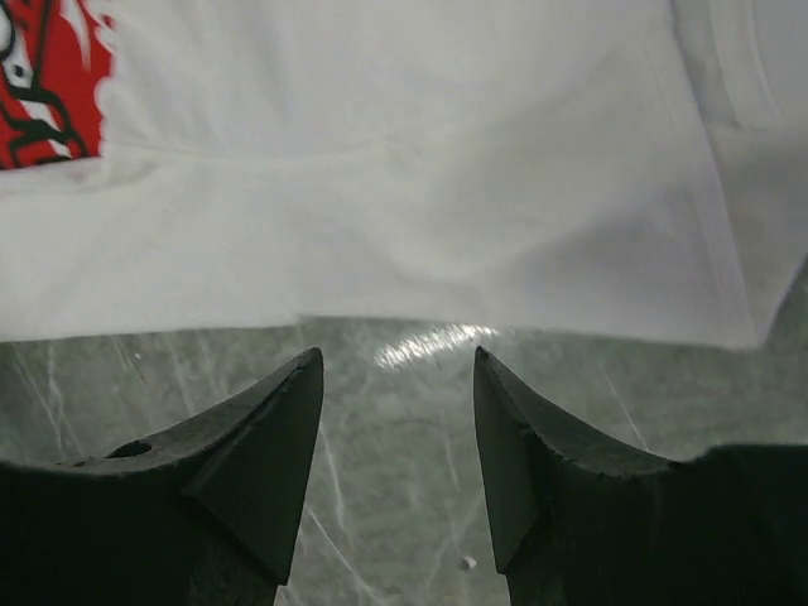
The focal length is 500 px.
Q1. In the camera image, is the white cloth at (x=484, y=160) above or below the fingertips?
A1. In the camera image, the white cloth at (x=484, y=160) is above the fingertips.

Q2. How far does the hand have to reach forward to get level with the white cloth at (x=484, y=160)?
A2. It's 0.080 m.

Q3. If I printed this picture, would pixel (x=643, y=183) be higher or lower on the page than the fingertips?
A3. In the picture, pixel (x=643, y=183) appears higher than the fingertips.

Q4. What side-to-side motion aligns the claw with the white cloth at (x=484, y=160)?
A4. Around 0.031 m to the right.

